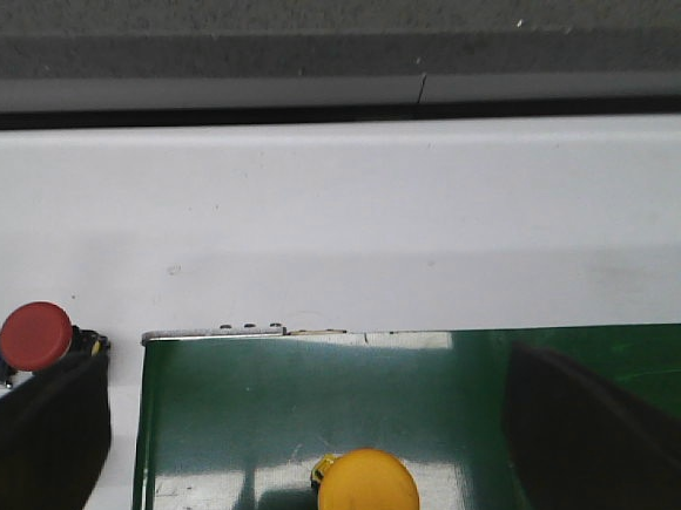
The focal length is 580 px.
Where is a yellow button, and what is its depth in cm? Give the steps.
Pixel: (369, 498)
Opposite edges: (318, 504), (419, 504)
Apparent size = 419 − 318 = 101 px
Actual size ≈ 3.3 cm
Depth = focal length × actual size ÷ apparent size = 580 × 3.3 ÷ 101 = 19.0 cm
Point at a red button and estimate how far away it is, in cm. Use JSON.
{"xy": [38, 331], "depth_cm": 30.8}
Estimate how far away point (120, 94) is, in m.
0.417
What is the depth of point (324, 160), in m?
0.435
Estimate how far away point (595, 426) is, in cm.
8.7
